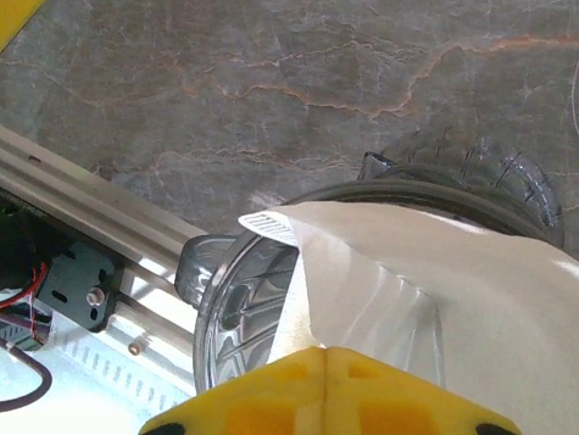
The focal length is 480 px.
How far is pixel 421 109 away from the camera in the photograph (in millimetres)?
256

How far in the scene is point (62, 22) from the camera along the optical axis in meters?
0.343

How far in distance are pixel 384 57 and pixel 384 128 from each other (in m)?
0.039

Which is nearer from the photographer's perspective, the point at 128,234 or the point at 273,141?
the point at 273,141

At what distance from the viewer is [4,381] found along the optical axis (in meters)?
0.465

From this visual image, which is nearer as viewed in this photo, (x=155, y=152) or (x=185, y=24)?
(x=185, y=24)

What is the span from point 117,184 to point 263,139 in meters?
0.125

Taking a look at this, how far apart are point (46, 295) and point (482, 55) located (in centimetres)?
36.5

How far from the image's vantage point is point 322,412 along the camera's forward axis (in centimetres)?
6.8

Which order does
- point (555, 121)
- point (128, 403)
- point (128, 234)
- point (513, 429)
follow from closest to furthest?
1. point (513, 429)
2. point (555, 121)
3. point (128, 234)
4. point (128, 403)

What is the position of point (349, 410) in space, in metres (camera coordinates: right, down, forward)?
(0.009, 0.027, 0.068)

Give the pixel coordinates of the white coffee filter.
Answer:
[489, 312]

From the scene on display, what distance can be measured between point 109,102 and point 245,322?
10.26 inches

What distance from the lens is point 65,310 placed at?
0.394 meters

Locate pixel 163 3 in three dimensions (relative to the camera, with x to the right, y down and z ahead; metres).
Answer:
(-0.081, -0.138, 0.306)

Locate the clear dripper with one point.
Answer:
(233, 294)

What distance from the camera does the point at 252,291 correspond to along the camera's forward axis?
135 millimetres

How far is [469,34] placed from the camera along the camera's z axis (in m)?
0.237

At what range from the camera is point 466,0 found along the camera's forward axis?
23.4cm
